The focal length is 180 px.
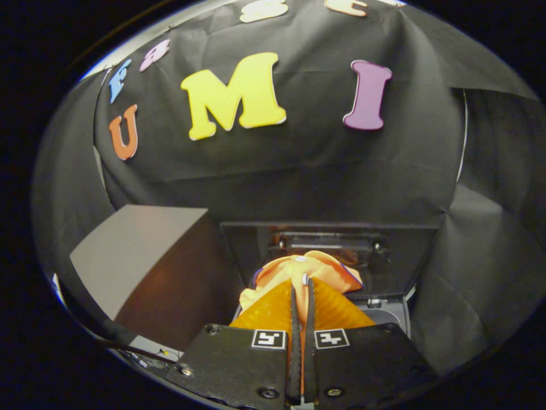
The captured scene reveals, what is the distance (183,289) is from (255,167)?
19.55 inches

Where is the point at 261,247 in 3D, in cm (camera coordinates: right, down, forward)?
(-2.1, 8.3, 30.6)

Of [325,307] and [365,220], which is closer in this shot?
[325,307]

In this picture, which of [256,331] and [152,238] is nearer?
[256,331]

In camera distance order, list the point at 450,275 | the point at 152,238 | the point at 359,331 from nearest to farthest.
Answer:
1. the point at 359,331
2. the point at 152,238
3. the point at 450,275

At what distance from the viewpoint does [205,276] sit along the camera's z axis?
34.3cm

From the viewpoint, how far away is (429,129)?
1.207 feet

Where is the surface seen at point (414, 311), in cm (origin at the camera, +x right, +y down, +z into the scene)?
(59.1, 55.3, 48.0)

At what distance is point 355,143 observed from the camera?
1.735ft

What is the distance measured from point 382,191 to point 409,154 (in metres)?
0.195

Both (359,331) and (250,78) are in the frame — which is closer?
(359,331)

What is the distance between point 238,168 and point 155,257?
1.580ft

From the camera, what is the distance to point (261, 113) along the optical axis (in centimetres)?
50.9

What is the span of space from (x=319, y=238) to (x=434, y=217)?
0.540m

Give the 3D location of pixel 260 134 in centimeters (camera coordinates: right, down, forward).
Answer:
(-4.8, -26.4, 55.9)

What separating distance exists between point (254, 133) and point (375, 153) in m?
0.415

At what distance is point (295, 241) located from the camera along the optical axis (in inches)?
10.34

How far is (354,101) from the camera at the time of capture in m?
0.440

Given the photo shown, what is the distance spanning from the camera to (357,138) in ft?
1.704

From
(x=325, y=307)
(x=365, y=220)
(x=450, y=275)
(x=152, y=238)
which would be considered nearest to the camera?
(x=325, y=307)

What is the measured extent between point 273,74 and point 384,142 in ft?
1.481

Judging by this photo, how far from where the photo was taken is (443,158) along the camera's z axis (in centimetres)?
37.1

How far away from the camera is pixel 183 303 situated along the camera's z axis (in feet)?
0.850
